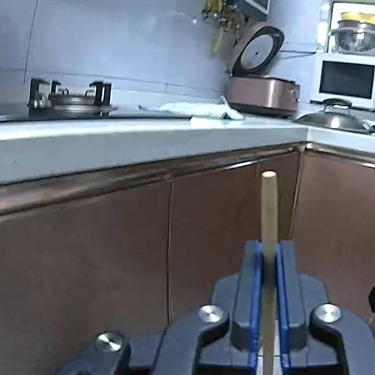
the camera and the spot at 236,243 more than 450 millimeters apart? Yes.
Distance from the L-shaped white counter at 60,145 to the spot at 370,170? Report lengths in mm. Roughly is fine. Around 835 millimeters, point to point.
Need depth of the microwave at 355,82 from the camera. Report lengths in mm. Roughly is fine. Close to 1265 millimeters.
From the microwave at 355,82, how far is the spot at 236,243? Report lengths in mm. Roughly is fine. Approximately 1009 millimeters.
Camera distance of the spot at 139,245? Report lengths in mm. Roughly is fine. The depth is 480 millimeters.
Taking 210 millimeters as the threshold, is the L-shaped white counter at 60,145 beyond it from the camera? Yes.
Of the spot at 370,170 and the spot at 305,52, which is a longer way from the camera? I'd go with the spot at 305,52.
